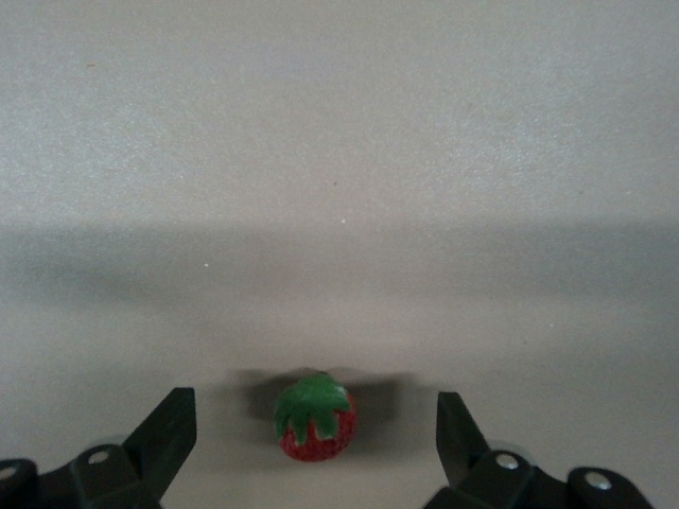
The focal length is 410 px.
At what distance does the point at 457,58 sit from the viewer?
0.151 m

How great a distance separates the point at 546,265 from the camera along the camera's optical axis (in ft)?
0.529

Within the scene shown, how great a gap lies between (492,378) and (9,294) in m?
0.194

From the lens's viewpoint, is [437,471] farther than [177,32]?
Yes

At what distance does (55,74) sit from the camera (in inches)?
5.85

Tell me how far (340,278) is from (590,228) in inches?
3.94

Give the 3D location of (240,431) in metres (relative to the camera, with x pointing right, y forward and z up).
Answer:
(-0.042, 0.168, -0.071)

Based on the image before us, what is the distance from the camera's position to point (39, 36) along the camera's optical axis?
147 millimetres

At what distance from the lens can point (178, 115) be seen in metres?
0.152

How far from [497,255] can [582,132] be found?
2.23 inches

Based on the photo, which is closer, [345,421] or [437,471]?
[345,421]

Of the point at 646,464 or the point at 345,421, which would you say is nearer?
the point at 345,421

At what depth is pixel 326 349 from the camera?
164 millimetres

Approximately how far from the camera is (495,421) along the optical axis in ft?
0.555

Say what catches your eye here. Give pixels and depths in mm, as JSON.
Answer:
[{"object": "small red strawberry", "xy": [315, 427], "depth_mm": 141}]

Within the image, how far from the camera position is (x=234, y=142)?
15.3 centimetres

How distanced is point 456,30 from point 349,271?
9.8 centimetres

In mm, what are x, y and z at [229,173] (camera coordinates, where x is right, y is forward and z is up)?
(-43, 155, 32)
